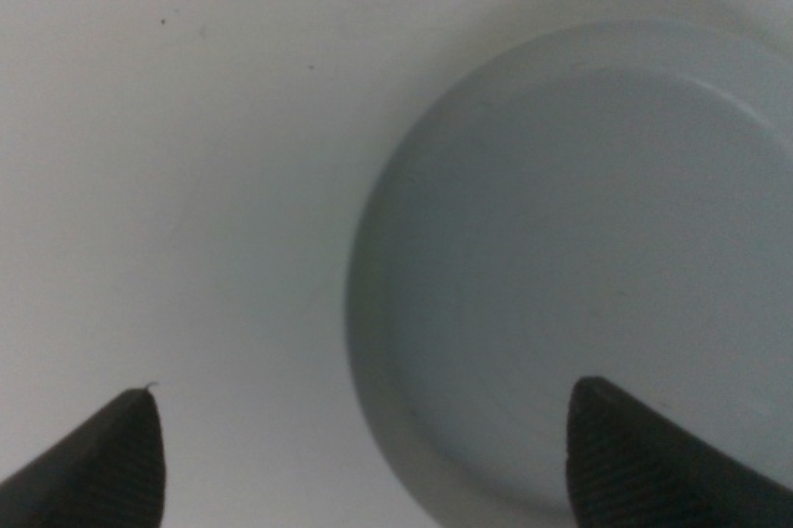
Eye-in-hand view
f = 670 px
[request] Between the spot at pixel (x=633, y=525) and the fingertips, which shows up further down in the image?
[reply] the spot at pixel (x=633, y=525)
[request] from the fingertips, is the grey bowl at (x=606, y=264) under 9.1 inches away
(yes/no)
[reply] yes
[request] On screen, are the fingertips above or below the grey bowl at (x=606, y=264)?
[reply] below
